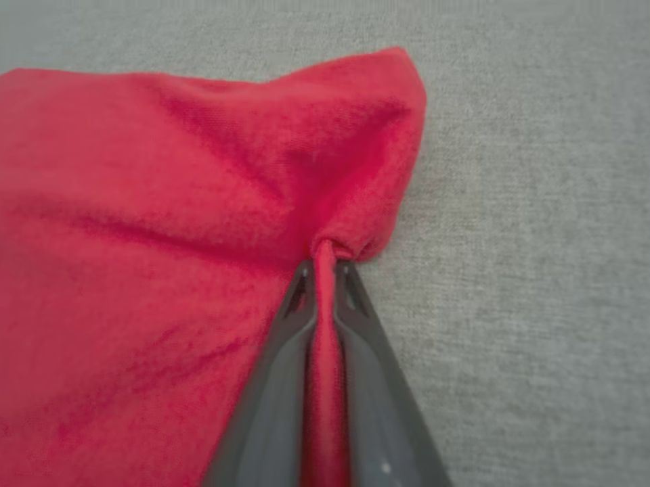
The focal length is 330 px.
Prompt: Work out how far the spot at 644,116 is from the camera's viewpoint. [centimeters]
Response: 11.8

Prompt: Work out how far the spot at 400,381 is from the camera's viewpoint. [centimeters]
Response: 6.2

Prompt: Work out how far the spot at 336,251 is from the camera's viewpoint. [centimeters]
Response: 9.4

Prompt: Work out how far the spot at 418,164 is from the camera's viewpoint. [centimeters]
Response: 11.6

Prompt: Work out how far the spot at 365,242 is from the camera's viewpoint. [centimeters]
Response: 9.6

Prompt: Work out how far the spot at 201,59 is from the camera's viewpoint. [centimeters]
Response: 16.4

